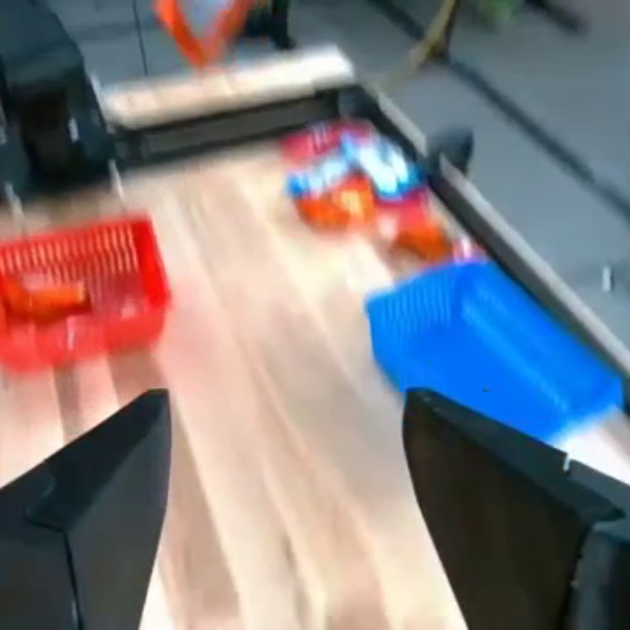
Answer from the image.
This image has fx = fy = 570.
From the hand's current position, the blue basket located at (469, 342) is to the right.
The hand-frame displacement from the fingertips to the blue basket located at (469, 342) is 7.0 inches right, 5.2 inches down and 13.4 inches forward.
